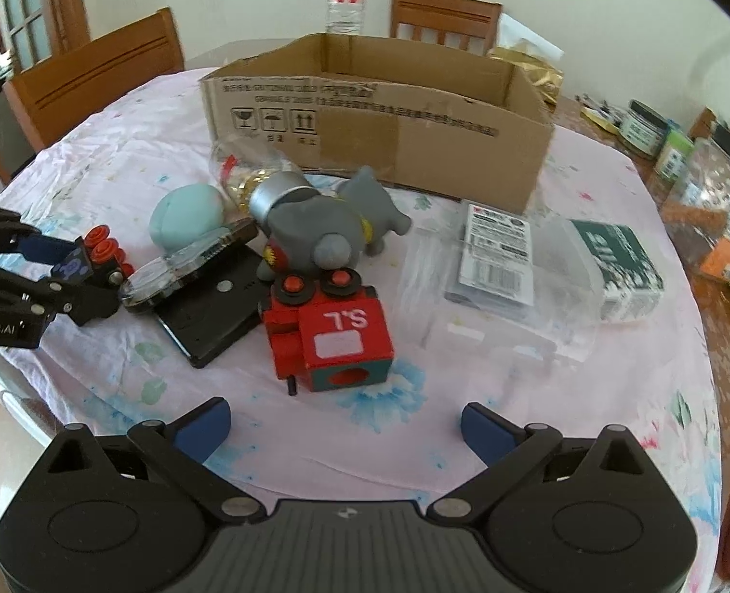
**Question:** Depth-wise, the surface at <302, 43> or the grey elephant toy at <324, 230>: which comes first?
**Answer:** The grey elephant toy at <324, 230>

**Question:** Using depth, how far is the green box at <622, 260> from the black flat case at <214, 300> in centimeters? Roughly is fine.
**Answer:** 23 centimeters

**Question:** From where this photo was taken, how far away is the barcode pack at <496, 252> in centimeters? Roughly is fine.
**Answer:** 20 centimeters

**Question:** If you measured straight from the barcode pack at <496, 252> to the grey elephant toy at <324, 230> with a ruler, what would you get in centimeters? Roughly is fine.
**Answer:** 11 centimeters

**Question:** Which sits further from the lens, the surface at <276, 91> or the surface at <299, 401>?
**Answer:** The surface at <276, 91>

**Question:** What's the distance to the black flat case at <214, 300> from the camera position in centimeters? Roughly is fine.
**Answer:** 17 centimeters

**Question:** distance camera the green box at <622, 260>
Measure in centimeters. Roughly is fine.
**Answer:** 17 centimeters

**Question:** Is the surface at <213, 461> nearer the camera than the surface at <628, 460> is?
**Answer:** No

